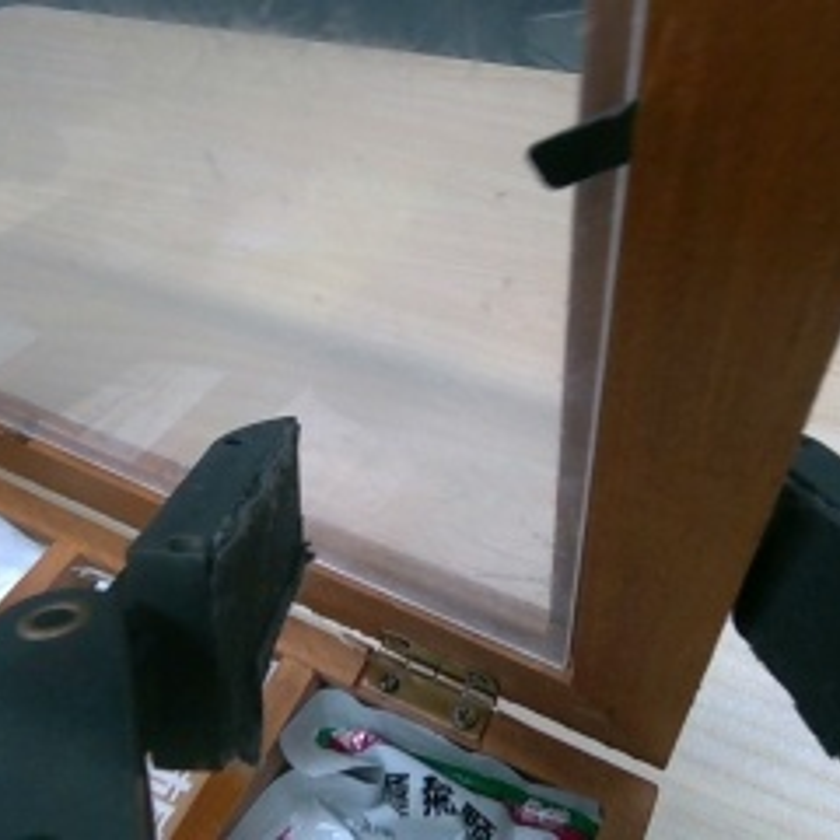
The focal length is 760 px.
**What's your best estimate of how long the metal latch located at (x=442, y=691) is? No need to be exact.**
25mm

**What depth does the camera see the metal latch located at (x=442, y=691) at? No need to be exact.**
139mm

